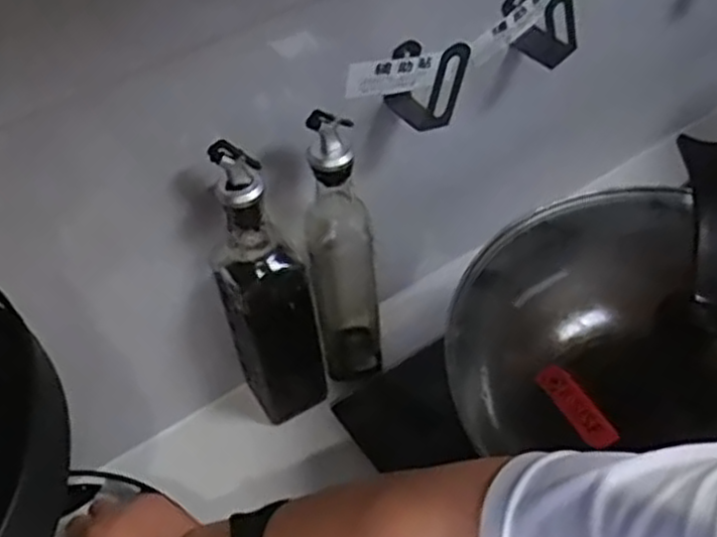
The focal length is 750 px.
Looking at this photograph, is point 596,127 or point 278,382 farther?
point 596,127

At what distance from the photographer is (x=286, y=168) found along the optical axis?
58.5 centimetres

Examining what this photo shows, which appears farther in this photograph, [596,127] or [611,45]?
[596,127]

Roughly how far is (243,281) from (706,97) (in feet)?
2.57

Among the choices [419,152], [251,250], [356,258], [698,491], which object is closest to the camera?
[698,491]

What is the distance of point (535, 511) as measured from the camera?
311mm

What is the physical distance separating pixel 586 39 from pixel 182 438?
0.68 metres

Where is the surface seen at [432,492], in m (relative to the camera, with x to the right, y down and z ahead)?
(0.034, 0.103, 0.353)

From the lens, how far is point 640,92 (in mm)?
1032

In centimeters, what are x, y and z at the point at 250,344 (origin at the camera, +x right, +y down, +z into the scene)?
(-8.9, 6.2, 62.3)

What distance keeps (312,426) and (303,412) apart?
0.59 inches

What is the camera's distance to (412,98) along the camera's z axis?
606mm

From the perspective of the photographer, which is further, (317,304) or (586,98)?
(586,98)

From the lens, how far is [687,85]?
39.97 inches

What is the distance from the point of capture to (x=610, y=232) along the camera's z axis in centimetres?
61.5

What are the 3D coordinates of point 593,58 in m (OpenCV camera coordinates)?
(0.304, -0.272, 0.972)

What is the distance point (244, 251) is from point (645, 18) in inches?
22.48

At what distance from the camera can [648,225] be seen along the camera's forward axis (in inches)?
24.22

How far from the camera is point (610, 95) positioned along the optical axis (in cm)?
105.1

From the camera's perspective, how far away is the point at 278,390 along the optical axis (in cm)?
65.0

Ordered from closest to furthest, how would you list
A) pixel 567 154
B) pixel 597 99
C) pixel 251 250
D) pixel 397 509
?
pixel 397 509 → pixel 251 250 → pixel 597 99 → pixel 567 154

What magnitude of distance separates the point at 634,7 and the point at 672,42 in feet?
0.30

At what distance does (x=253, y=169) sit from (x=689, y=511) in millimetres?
347
